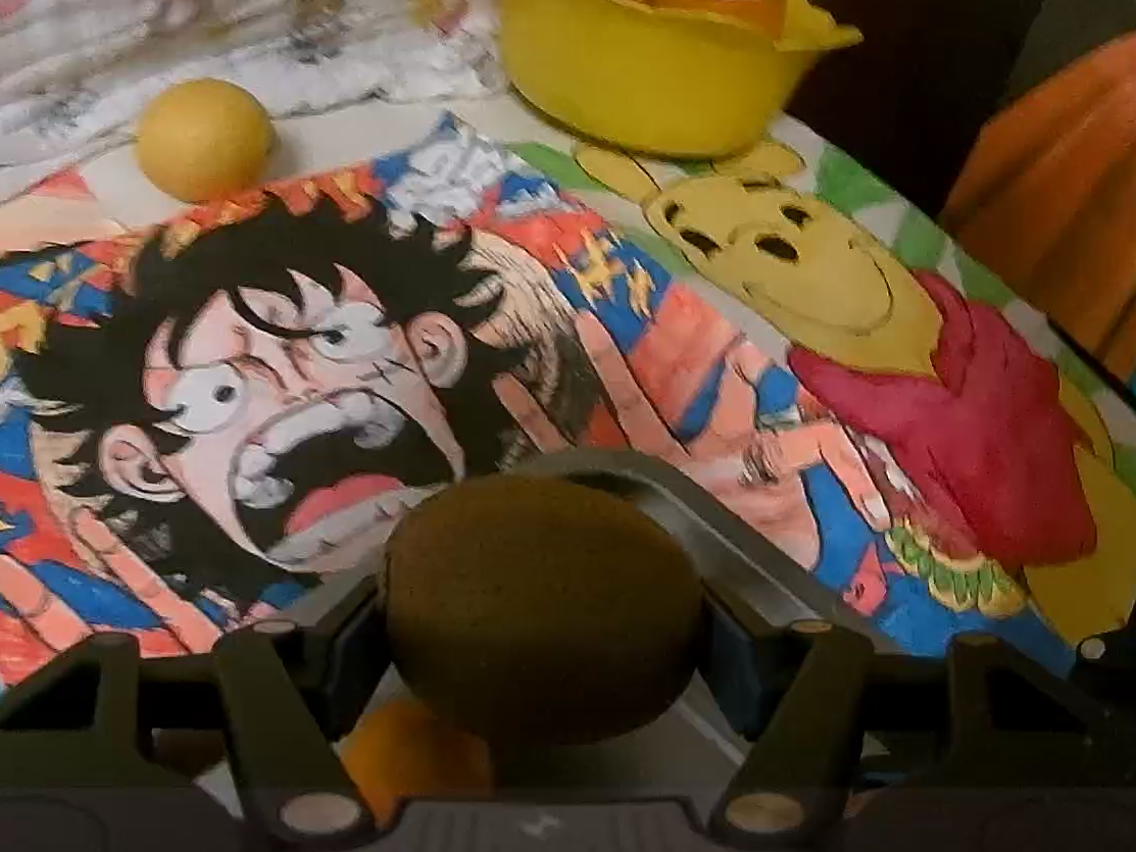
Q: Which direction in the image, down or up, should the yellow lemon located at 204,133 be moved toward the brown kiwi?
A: Down.
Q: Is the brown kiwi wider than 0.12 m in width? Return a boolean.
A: False
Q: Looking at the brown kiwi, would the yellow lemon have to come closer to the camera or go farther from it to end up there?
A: Closer.
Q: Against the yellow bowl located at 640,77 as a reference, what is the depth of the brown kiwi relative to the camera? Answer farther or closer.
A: Closer.
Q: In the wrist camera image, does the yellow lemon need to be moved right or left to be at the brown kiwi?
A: Right.
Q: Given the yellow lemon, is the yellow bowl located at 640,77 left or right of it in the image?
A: Right.
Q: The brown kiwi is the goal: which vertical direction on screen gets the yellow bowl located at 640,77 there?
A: Down.
